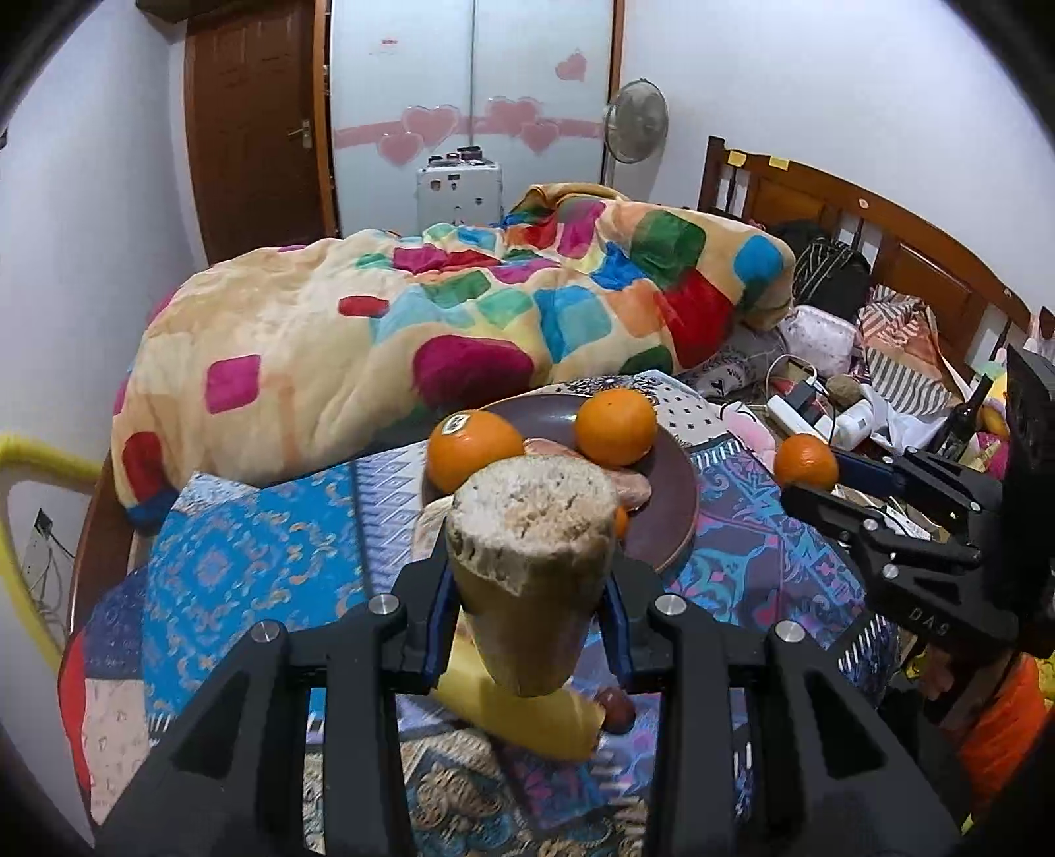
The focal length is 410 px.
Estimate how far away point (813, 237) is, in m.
0.92
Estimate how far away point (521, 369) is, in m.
0.51
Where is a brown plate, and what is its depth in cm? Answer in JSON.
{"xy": [661, 531], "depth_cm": 25.3}
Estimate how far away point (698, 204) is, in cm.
148.4
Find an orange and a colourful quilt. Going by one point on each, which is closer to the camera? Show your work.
Orange: at (617, 420), depth ≈ 28.4 cm
Colourful quilt: at (276, 364), depth ≈ 46.3 cm
Comparison: 28.4 < 46.3
Answer: orange
